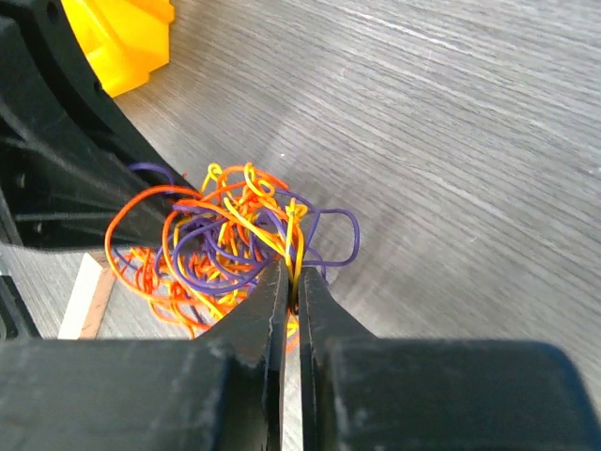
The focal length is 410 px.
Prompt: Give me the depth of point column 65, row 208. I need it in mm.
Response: Approx. 171 millimeters.

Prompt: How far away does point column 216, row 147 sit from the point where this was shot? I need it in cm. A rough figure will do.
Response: Approx. 25 centimeters.

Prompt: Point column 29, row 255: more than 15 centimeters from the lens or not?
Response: Yes.

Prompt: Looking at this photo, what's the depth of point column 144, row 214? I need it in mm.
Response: Approx. 176 millimeters.

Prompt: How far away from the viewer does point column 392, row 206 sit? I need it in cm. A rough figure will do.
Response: Approx. 18 centimeters.

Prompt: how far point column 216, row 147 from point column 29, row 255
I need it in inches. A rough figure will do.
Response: Approx. 10 inches.

